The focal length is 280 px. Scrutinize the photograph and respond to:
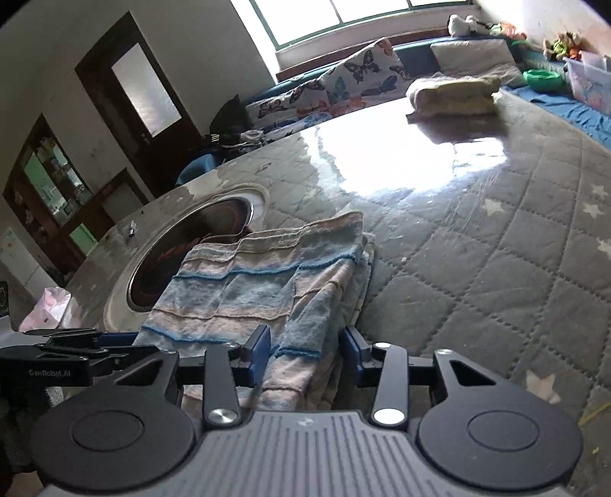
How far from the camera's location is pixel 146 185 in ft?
8.203

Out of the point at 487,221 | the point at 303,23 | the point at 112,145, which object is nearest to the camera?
the point at 487,221

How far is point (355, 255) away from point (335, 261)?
0.039 ft

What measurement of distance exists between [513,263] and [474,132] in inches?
9.67

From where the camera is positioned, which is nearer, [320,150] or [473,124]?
[473,124]

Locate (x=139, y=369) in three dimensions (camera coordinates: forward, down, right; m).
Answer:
(0.073, 0.033, -0.052)

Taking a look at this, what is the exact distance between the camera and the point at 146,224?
0.593m

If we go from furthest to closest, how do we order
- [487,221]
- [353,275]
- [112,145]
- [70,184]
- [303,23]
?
[70,184] → [112,145] → [303,23] → [487,221] → [353,275]

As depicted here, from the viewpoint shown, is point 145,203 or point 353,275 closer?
point 353,275

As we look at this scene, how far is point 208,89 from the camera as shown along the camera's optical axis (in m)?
1.839

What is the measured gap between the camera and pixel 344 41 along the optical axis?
1.935 meters

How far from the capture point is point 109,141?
2.153 m

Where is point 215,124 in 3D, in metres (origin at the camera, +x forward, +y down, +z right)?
(1.882, -1.063, -0.682)

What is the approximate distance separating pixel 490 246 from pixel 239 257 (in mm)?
192

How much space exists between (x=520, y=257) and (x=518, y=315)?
0.050 metres

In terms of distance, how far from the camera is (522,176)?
0.681ft

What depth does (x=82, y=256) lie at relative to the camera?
3524 mm

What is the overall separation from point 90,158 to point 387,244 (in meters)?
3.381

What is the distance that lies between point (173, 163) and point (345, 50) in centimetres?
191.8

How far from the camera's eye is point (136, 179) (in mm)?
2450

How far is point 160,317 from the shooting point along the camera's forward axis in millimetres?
212

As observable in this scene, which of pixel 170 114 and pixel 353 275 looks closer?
pixel 353 275

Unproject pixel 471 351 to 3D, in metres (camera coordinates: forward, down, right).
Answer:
(0.132, 0.048, 0.092)
